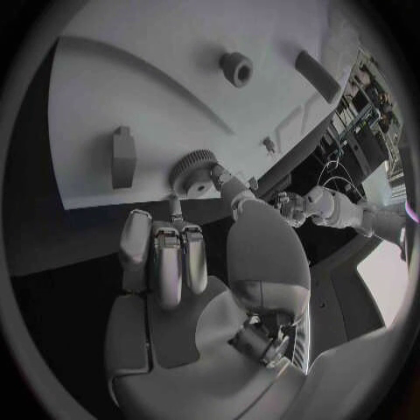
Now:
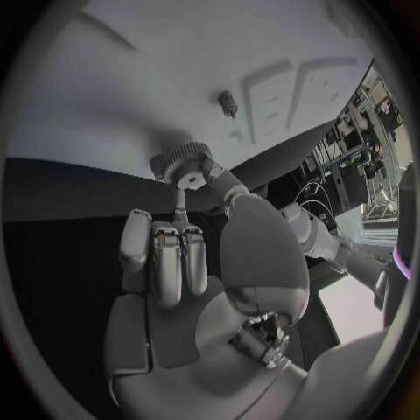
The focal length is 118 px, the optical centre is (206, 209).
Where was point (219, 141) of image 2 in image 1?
[259, 161]
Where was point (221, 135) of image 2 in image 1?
[261, 157]
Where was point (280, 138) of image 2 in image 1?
[297, 141]
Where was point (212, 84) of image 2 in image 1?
[260, 136]
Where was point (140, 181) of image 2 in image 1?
[207, 201]
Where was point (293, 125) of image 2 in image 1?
[305, 130]
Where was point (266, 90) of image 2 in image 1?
[287, 127]
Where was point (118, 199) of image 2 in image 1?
[186, 218]
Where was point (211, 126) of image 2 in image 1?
[256, 155]
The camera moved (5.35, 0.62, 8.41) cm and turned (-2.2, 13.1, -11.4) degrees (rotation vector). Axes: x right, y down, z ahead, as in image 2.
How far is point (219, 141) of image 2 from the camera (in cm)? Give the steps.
Same point in image 1: (259, 161)
Lens distortion: too large to triangulate
Depth by eye ≈ 15.3 cm
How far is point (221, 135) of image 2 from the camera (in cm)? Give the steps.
Same point in image 1: (261, 157)
Lens distortion: too large to triangulate
Depth by eye ≈ 14.3 cm
